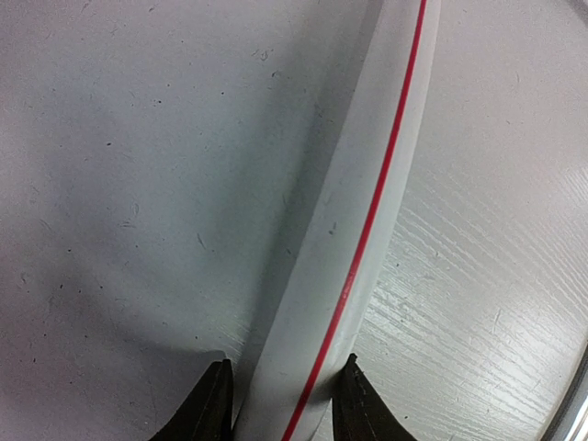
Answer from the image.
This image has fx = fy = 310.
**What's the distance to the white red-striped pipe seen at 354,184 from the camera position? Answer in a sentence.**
The depth is 110 millimetres.

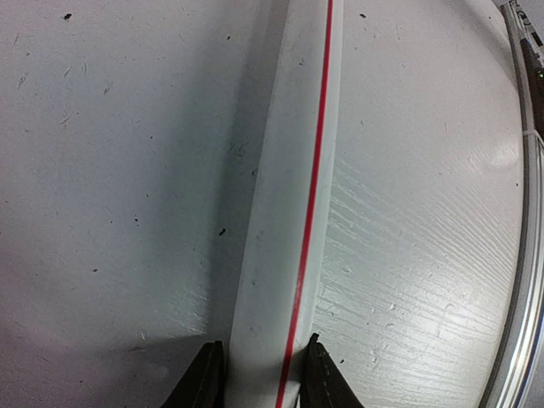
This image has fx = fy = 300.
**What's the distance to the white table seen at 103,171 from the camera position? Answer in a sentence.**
The depth is 86 millimetres.

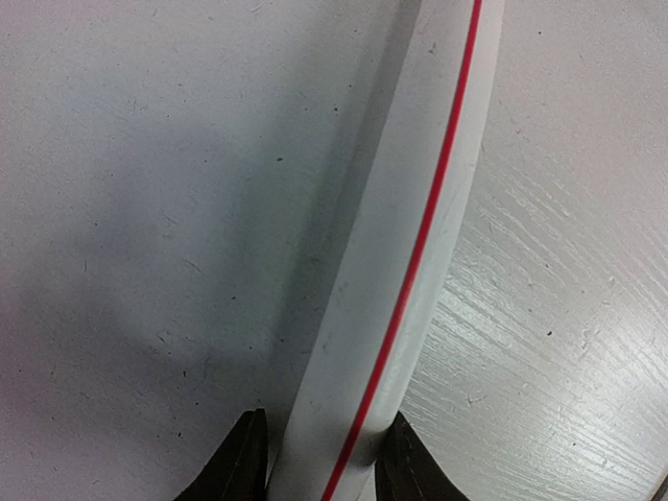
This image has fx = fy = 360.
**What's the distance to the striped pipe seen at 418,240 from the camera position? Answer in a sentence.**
The depth is 86 millimetres.

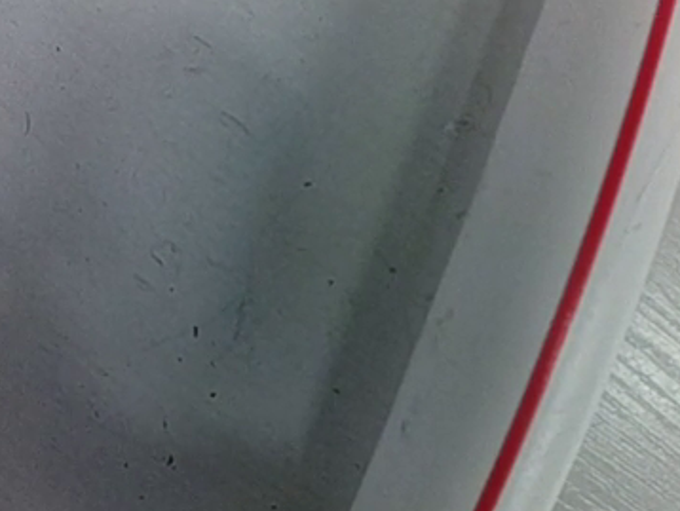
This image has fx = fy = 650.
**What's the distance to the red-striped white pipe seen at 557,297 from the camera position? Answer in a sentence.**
The depth is 81 millimetres.

